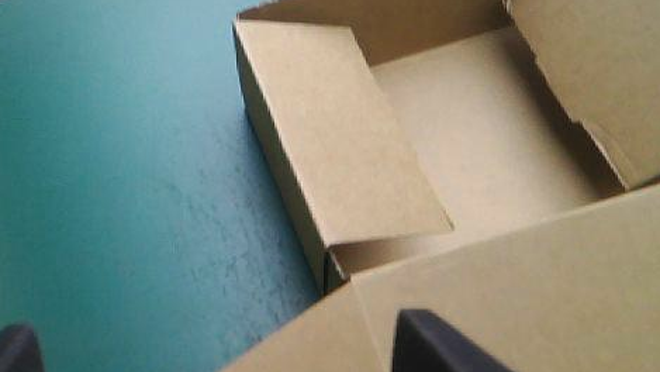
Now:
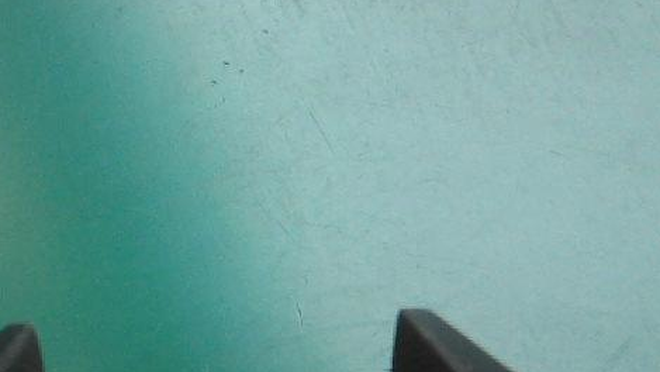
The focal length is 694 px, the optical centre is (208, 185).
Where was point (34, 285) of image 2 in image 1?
out of view
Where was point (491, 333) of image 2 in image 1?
out of view
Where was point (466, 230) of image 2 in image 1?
out of view
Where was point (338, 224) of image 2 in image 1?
out of view
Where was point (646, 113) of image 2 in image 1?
out of view
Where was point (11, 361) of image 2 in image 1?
on the gripper
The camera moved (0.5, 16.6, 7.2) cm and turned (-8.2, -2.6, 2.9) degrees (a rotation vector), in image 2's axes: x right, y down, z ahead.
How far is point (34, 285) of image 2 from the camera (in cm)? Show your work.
Same point in image 1: out of view, so can't triangulate
Depth by eye: about 37.7 cm
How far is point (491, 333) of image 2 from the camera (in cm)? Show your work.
Same point in image 1: out of view, so can't triangulate
Depth by eye: about 32.8 cm
